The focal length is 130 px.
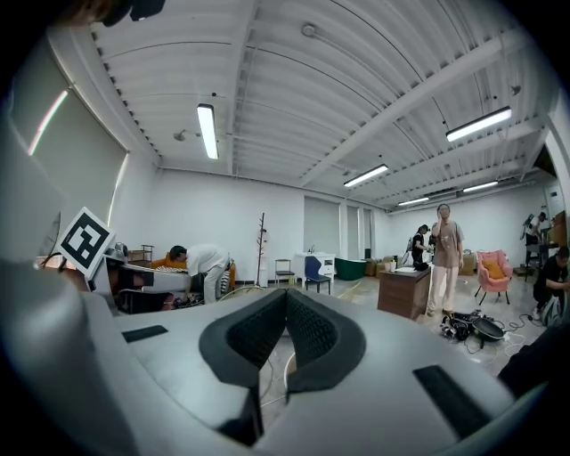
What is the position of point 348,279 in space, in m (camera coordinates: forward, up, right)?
(3.646, -1.615, 1.848)

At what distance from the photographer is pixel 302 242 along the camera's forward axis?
3.95 meters

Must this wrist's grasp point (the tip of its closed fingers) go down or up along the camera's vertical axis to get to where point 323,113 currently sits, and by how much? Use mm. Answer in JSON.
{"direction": "up", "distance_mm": 1698}

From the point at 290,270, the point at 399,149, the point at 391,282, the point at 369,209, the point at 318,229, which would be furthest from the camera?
the point at 369,209

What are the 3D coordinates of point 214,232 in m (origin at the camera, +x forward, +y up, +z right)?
(3.157, -0.207, -1.799)

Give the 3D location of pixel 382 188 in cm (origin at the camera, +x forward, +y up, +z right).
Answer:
(378.8, 117.9, 312.6)

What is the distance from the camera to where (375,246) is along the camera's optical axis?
188.81 inches

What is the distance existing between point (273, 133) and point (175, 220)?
3052mm

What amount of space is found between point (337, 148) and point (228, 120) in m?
1.94

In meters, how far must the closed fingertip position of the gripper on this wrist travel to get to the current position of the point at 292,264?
3.77

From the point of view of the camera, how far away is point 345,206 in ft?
15.43

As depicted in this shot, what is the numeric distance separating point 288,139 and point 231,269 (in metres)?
2.83

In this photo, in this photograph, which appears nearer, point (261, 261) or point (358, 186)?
point (261, 261)

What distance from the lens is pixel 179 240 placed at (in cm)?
283.4

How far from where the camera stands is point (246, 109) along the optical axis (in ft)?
5.22

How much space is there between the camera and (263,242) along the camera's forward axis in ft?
10.92

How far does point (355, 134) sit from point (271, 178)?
2.40m

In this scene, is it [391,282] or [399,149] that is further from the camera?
[399,149]

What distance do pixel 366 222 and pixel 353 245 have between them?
3.978 feet

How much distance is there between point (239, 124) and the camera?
6.145 feet

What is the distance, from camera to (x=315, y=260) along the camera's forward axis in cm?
291.2

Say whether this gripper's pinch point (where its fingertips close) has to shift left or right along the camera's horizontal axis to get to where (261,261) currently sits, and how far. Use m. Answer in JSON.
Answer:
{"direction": "left", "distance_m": 0.595}

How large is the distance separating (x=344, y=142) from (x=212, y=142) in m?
2.25

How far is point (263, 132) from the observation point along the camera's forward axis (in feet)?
6.89

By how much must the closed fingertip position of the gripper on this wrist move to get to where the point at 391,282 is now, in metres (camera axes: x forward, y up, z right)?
(1.231, -0.658, 1.292)

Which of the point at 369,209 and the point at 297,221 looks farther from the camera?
the point at 369,209

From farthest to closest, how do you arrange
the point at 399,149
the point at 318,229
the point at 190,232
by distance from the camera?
the point at 318,229, the point at 190,232, the point at 399,149
